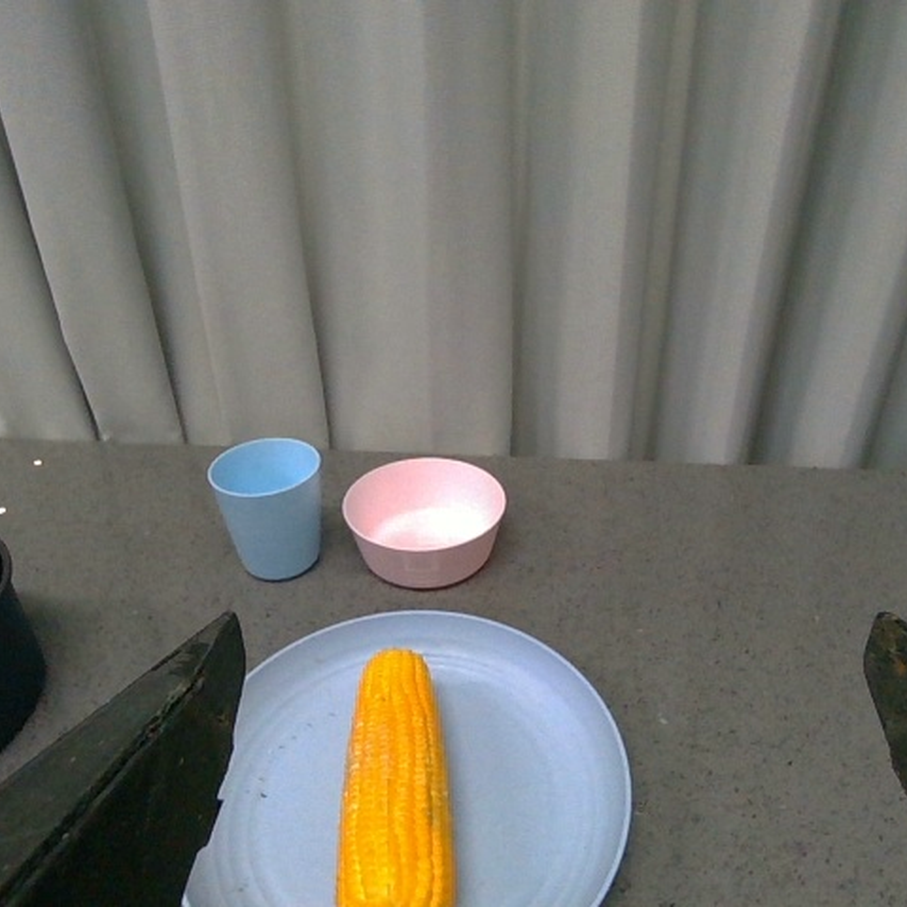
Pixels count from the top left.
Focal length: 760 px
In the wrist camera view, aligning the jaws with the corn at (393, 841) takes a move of 4.4 cm left and 23.0 cm down.
